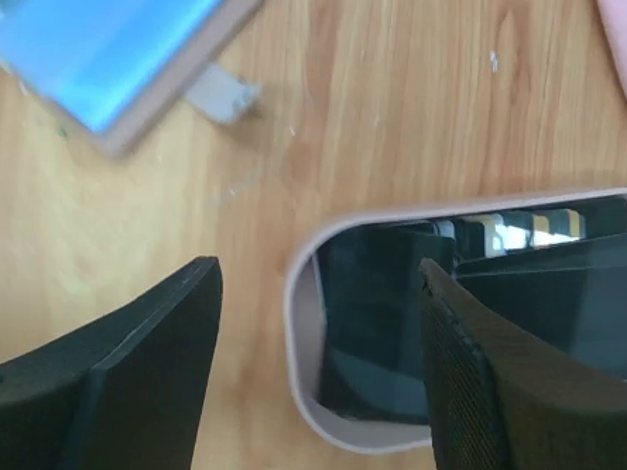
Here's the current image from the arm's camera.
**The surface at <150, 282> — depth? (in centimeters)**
The surface at <150, 282> has a depth from the camera of 28.5 centimeters.

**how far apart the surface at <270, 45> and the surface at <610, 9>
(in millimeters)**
The distance of the surface at <270, 45> from the surface at <610, 9> is about 165 millimeters.

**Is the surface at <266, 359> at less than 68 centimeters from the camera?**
Yes.

